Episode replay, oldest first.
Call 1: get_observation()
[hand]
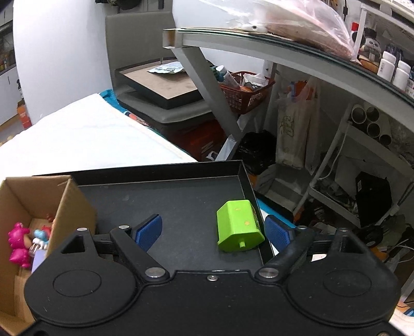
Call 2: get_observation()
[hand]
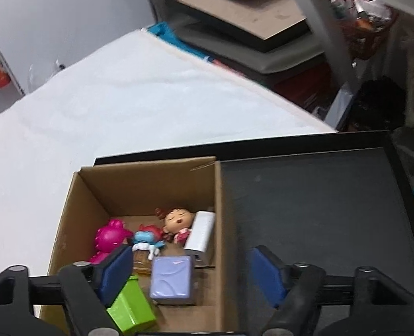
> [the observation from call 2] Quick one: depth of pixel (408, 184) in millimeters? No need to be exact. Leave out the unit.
301
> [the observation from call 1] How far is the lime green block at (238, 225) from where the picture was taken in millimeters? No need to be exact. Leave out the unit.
207
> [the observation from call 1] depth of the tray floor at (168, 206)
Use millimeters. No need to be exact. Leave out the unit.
275
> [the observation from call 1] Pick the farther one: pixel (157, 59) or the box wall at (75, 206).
pixel (157, 59)
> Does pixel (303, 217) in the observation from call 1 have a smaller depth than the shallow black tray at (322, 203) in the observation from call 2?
no
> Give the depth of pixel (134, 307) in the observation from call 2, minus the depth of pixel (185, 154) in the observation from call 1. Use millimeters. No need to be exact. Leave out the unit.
-117
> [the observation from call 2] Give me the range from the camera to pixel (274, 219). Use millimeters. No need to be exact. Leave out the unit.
334
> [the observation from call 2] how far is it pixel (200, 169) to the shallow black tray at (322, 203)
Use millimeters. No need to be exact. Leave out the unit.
158
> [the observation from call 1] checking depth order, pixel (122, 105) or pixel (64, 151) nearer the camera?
pixel (64, 151)
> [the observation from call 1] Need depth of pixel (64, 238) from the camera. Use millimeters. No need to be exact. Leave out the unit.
144
